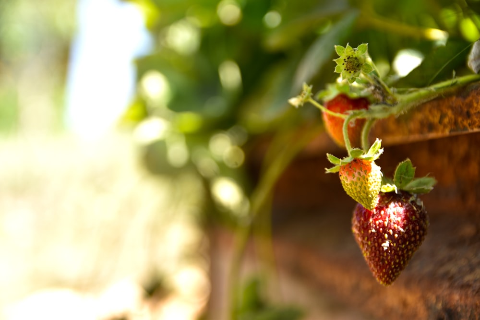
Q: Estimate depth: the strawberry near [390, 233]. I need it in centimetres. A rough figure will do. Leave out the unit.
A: 25
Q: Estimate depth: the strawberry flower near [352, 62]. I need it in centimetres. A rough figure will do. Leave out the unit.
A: 24
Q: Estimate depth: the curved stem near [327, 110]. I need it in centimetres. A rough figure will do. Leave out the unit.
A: 24
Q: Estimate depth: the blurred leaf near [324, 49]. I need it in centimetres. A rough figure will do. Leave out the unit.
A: 32
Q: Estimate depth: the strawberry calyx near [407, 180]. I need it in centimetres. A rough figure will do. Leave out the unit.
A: 25
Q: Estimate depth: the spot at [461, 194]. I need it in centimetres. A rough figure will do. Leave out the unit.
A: 31
